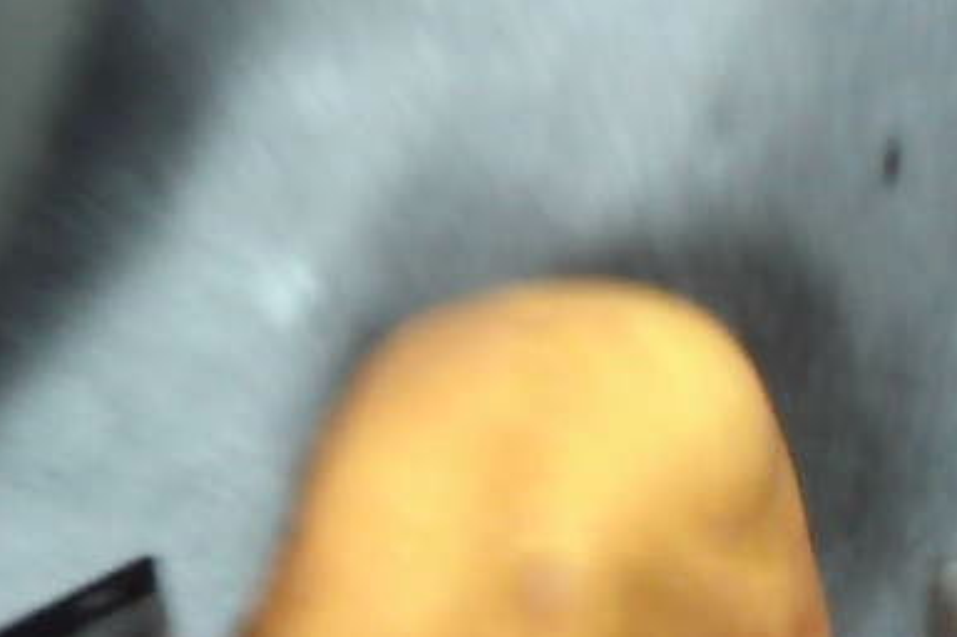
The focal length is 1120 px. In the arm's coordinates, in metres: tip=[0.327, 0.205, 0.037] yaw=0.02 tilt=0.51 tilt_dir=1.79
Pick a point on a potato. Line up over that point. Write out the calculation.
Potato: at (533, 620)
Spot straight below the gripper: (548, 586)
Offset right in the picture ≈ 0.002 m
Offset up in the picture ≈ 0.000 m
Picture right, in the arm's axes = (cos(yaw), sin(yaw)) = (cos(0.02), sin(0.02)) = (1.000, 0.020)
Picture up, in the arm's axes = (-sin(yaw), cos(yaw)) = (-0.020, 1.000)
Move = offset right * picture right + offset up * picture up = 0.002 * (1.000, 0.020) + 0.000 * (-0.020, 1.000) = (0.002, 0.000) m
New position = tip + move = (0.327, 0.205) + (0.002, 0.000) = (0.329, 0.205) m
Distance to move = sqrt(0.002^2 + 0.000^2) = 0.002 m
Lined up before the move (within 0.02 m)? 0.002 < 0.02, so yes
